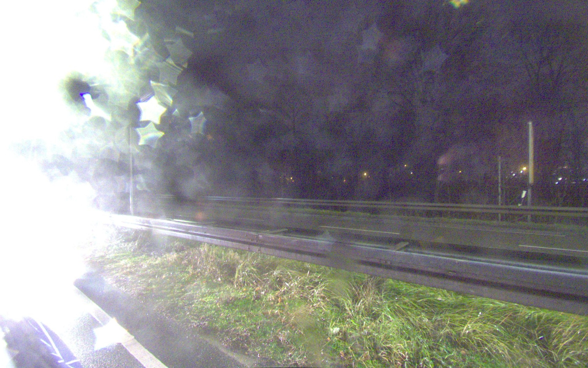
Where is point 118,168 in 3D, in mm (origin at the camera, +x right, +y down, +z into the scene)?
(-28159, -2273, 50325)

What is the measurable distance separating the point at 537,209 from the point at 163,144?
73782mm

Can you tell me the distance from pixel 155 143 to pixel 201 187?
4754 cm

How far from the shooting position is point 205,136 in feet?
161

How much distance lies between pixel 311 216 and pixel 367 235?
24.8 ft

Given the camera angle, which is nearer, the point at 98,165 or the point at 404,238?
the point at 404,238

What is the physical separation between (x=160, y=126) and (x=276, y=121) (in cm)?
3909

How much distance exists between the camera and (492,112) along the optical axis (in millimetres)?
21974

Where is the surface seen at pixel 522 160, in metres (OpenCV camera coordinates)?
(8.74, -0.81, 11.45)

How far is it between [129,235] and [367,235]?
6.63m

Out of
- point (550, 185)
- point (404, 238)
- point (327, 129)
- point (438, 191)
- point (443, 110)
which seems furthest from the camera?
point (327, 129)

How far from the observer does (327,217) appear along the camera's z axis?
51.1 ft

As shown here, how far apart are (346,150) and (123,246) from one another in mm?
31594

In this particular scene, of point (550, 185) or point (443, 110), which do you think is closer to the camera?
point (550, 185)

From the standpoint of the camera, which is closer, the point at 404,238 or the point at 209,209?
the point at 404,238

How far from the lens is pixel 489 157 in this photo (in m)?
14.3

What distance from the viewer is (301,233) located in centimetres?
925

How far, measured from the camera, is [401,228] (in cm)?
1097

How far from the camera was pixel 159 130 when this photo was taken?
239 ft

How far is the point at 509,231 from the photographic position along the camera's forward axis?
34.7ft

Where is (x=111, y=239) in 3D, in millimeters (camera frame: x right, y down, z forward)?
(-4688, 1445, 8051)

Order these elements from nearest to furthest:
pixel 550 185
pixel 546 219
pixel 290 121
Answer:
pixel 546 219 < pixel 550 185 < pixel 290 121

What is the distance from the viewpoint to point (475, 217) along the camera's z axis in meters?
13.6
